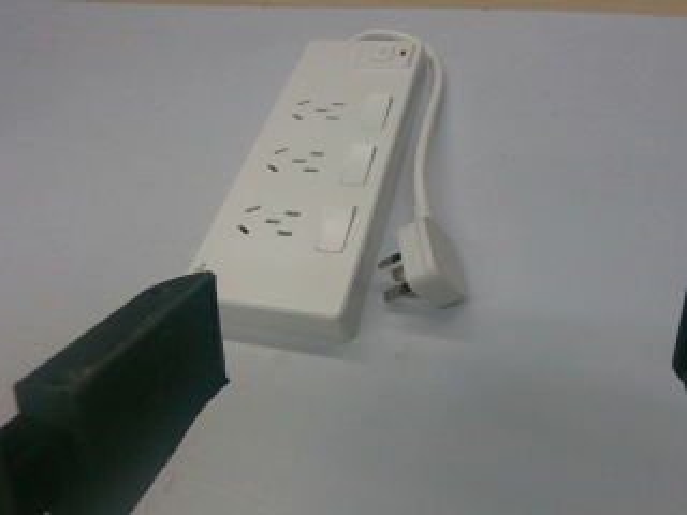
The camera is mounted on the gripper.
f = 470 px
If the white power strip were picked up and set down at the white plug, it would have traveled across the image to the right.
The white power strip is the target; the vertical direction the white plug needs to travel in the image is up.
